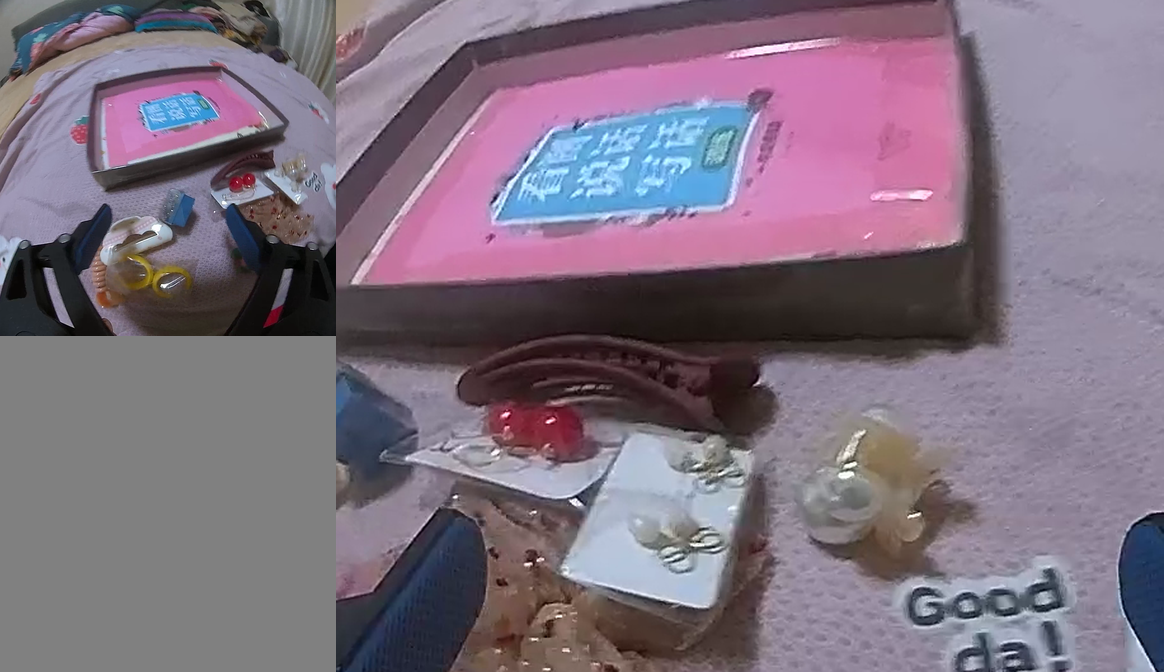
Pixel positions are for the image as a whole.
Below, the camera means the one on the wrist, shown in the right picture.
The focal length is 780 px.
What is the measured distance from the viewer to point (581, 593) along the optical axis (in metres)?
0.199

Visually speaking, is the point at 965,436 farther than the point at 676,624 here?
Yes

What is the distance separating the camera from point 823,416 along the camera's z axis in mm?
246

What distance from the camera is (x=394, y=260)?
0.363 metres

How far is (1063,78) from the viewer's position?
0.340 meters

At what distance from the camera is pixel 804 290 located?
9.82 inches

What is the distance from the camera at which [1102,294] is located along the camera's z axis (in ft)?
0.814

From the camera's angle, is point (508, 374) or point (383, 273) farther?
point (383, 273)

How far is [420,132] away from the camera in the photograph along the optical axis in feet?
1.367

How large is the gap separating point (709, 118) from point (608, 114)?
6.7 centimetres

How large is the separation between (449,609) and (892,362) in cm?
17.8

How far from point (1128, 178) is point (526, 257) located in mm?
258

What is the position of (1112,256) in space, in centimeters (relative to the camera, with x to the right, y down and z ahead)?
(13.0, -2.8, 25.8)

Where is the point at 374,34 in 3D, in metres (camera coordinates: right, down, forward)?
(-0.332, -0.257, 0.588)

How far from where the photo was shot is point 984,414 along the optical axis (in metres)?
0.231

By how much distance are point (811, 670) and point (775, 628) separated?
0.053 feet

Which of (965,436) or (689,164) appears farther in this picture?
(689,164)

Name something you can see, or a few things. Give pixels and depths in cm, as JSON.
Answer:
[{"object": "shallow dark tray", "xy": [946, 284], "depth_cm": 23.9}, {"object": "blue label", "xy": [673, 182], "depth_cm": 34.8}]
